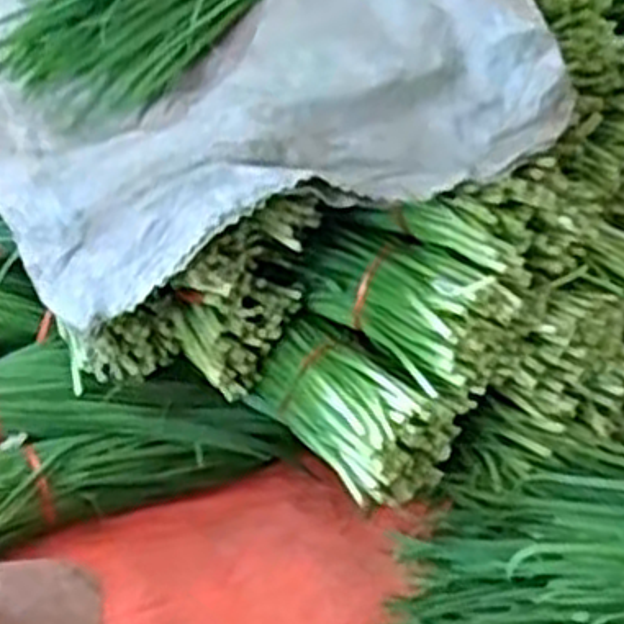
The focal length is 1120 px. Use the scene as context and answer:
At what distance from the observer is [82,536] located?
37.95 inches

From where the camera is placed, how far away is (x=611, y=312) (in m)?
0.974

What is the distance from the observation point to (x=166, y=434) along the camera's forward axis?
988 millimetres

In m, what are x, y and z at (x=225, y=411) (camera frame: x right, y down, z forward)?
(-0.079, 0.090, 1.005)

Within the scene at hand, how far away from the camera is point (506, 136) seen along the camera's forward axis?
0.907 metres

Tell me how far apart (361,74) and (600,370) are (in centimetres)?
31.4

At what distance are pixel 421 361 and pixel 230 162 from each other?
21.9cm

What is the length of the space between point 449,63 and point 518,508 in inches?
14.03

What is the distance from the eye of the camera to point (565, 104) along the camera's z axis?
909 mm

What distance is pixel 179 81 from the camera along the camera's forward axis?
1.014 metres

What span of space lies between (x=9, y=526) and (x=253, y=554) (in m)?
0.215

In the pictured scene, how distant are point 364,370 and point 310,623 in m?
0.213

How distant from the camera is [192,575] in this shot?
95.3 centimetres

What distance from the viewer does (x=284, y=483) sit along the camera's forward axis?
40.15 inches

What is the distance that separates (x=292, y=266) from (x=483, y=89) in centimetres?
21.4

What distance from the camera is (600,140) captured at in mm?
1067

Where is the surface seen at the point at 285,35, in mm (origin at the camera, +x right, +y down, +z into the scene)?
(-25, -231, 976)

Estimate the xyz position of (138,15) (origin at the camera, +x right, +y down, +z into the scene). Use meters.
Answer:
(-0.152, -0.256, 0.989)
